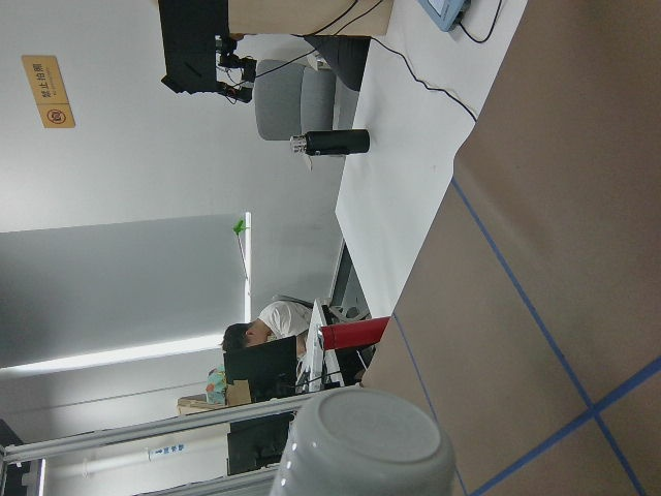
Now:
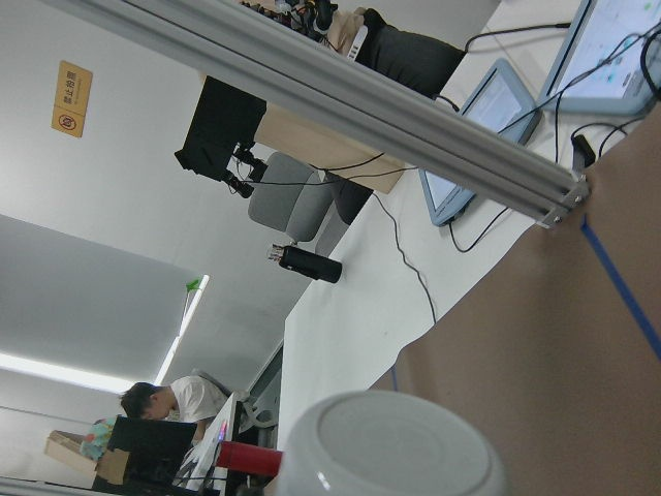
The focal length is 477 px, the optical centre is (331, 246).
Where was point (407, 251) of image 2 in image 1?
[426, 77]
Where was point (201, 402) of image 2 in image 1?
[292, 320]
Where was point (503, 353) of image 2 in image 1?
[560, 95]
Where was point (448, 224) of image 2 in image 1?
[458, 24]
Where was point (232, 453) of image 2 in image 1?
[335, 334]
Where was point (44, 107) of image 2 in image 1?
[30, 111]
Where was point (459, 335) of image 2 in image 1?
[508, 108]
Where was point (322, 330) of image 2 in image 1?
[373, 199]
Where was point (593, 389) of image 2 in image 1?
out of view
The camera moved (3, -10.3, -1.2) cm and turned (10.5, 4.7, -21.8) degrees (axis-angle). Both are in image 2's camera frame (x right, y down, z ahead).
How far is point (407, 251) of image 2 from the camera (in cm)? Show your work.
In image 1: (426, 77)
Lens distortion: small
With the camera's turn undone = (426, 77) rotated by (-10.5, -4.7, 21.8) degrees = (421, 207)
Shift in y = 207 - 251 = -44 px
Pixels from centre = 207 - 246 = -39 px
Depth = (focal length × move down - pixels from centre × move ahead) / shift = (477 × (-10.3) - (-39) × (-1.2)) / (-44) = (-4913.1 - 46.8) / (-44) = -4959.9 / (-44) = 112.7 cm
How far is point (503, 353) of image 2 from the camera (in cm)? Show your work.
In image 1: (560, 95)
Lens distortion: small
With the camera's turn undone = (560, 95) rotated by (-10.5, -4.7, 21.8) degrees = (531, 270)
Shift in y = 270 - 353 = -83 px
Pixels from centre = 270 - 246 = 24 px
Depth = (focal length × move down - pixels from centre × move ahead) / shift = (477 × (-10.3) - 24 × (-1.2)) / (-83) = (-4913.1 - (-28.8)) / (-83) = -4884.3 / (-83) = 58.8 cm
